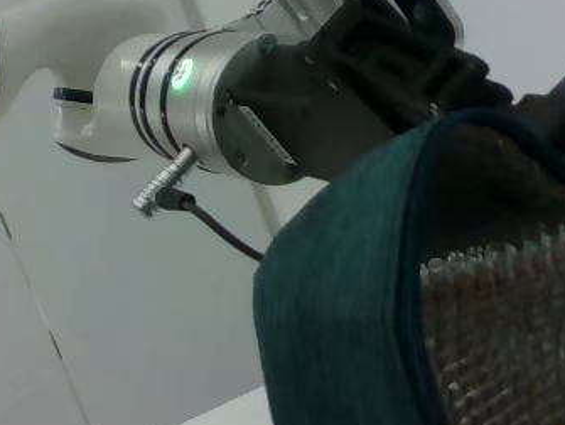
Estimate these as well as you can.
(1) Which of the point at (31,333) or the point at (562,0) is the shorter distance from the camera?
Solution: The point at (562,0).
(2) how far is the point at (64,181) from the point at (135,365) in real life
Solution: About 0.25 meters.
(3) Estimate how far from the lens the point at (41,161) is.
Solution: About 1.25 meters.
